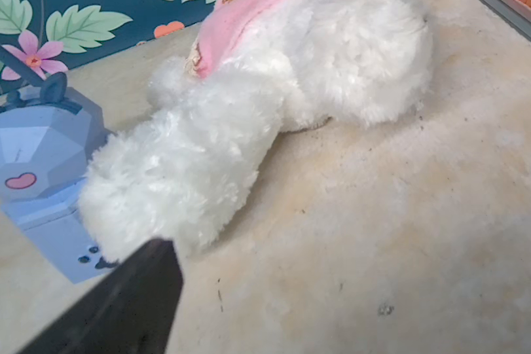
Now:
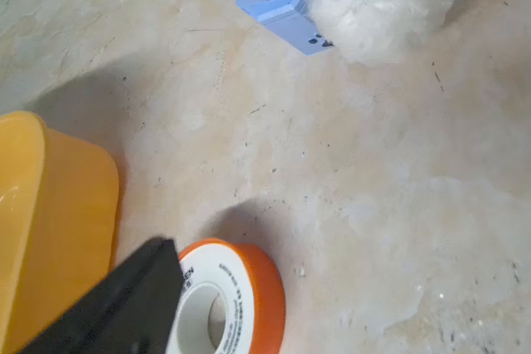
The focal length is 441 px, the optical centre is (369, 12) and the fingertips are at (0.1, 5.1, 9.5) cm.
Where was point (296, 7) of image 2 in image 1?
[70, 206]
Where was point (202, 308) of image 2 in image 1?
out of view
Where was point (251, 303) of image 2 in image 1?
out of view
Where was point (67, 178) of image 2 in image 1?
out of view
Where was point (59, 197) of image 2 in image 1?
out of view
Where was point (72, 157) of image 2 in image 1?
out of view
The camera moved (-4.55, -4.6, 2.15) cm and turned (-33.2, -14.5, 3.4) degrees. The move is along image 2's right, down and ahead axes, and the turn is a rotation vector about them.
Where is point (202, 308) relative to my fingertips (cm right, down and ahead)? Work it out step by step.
Same point in image 1: out of view, so can't triangulate
Depth ≈ 23.3 cm
Right of the camera ≈ -8.9 cm
Down from the camera ≈ 14.7 cm
Offset = (right, down, depth) - fingertips = (-8.9, 14.7, 23.3) - (0.1, 5.1, 9.5) = (-9.0, 9.6, 13.8) cm
Is that point where the fingertips would close? no
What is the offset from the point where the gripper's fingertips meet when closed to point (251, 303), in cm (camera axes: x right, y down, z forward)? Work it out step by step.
Same point in image 1: out of view, so can't triangulate
Depth ≈ 21.5 cm
Right of the camera ≈ -5.8 cm
Down from the camera ≈ 13.3 cm
Offset = (right, down, depth) - fingertips = (-5.8, 13.3, 21.5) - (0.1, 5.1, 9.5) = (-5.9, 8.2, 12.0) cm
Is that point where the fingertips would close? no
